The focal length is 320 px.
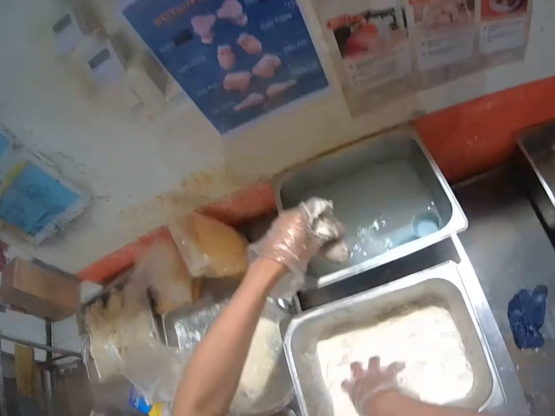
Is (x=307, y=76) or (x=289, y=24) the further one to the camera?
(x=307, y=76)

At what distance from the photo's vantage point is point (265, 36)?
1.364ft

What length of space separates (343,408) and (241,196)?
49.3 cm

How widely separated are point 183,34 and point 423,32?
372 mm

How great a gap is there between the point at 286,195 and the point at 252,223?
0.453 feet

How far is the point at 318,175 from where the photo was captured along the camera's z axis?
68.6 centimetres

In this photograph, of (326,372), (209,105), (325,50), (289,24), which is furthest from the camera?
(326,372)

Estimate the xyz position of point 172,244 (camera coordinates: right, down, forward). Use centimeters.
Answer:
(-24.8, 8.1, 71.8)

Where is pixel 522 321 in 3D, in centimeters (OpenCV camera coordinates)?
(58.1, 28.2, 57.3)

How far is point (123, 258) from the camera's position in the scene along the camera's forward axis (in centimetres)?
77.3

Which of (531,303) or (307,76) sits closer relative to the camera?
(307,76)

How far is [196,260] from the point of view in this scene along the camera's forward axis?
0.64 m

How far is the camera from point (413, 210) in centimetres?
62.7

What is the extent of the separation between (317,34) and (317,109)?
0.15 meters

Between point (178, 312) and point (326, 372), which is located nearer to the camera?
point (326, 372)

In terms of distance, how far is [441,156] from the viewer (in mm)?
712

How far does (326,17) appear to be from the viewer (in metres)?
0.40

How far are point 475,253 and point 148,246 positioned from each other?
861mm

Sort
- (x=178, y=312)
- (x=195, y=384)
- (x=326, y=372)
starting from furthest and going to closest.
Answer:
(x=178, y=312) > (x=326, y=372) > (x=195, y=384)

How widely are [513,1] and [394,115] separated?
343 millimetres

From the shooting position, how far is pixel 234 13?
0.38m

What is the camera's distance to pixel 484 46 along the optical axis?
1.478ft

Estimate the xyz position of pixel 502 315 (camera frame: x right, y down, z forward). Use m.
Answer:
(0.564, 0.282, 0.640)
